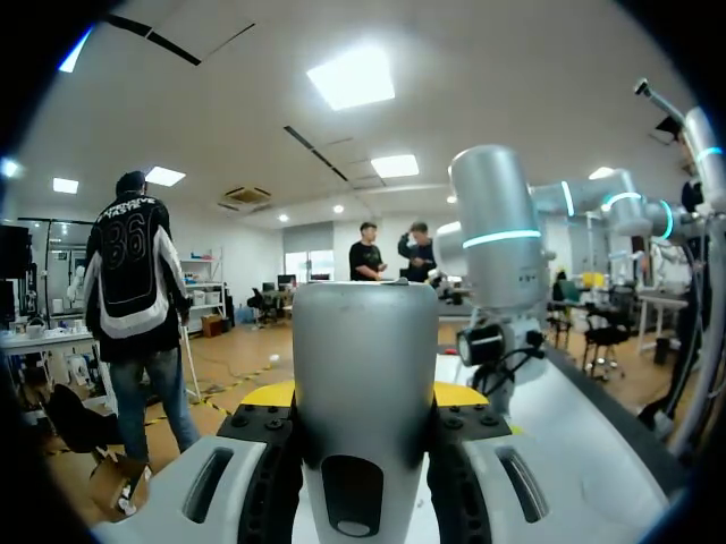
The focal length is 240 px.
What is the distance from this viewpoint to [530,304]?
217 mm

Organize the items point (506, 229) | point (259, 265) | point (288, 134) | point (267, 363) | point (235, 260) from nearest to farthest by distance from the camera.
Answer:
point (506, 229) < point (288, 134) < point (267, 363) < point (235, 260) < point (259, 265)

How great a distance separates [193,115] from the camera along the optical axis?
1440 mm

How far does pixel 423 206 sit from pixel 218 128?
404.4 cm

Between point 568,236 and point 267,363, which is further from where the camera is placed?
point 568,236

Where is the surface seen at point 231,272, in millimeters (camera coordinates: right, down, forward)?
(-2997, -168, 4670)

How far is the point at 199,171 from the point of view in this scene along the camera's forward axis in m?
2.545

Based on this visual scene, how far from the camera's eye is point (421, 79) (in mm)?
1480

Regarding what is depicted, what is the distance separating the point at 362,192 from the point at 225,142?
2.544 m

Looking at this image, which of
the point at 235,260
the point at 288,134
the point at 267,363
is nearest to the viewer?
the point at 288,134

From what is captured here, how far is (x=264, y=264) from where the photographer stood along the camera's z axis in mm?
5486

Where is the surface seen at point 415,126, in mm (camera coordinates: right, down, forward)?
(517, -1696, 2221)

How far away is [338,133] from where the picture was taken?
7.628 ft

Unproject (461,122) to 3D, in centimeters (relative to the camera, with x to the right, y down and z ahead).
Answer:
(100.6, -171.7, 207.1)

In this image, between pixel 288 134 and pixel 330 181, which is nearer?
pixel 288 134

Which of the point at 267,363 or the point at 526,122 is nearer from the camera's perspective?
the point at 526,122

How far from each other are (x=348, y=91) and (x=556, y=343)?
318.7 cm

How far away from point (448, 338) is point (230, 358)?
118.52 inches

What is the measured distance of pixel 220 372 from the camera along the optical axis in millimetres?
2181

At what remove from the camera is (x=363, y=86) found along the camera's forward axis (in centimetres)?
147.7

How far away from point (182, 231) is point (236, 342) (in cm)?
245.6

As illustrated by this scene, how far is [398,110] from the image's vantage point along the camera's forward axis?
76.64 inches

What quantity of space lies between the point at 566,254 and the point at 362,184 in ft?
15.488
